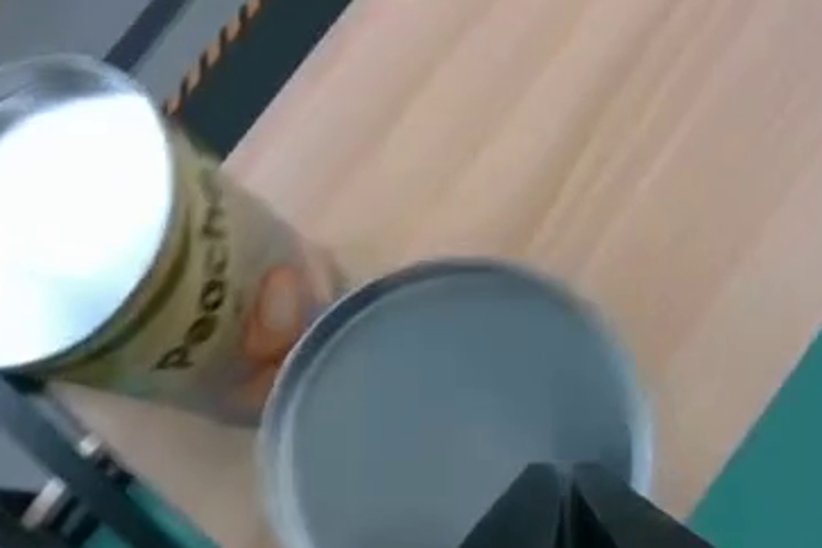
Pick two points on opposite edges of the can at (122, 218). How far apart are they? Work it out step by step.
Actual span ≈ 5.6 cm
Opposite edges: (27, 372), (178, 130)
Span in pixels = √((178 - 27)² + (372 - 130)²) = 285 px
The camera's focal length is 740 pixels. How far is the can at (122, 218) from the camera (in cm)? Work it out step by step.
Depth = focal length × actual span / span in pixels = 740 × 5.6 / 285 = 14.5 cm
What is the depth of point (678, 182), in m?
0.230
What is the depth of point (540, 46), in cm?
24.7
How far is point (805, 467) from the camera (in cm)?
34.3
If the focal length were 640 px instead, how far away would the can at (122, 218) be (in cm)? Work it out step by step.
Depth = focal length × actual span / span in pixels = 640 × 5.6 / 285 = 12.6 cm
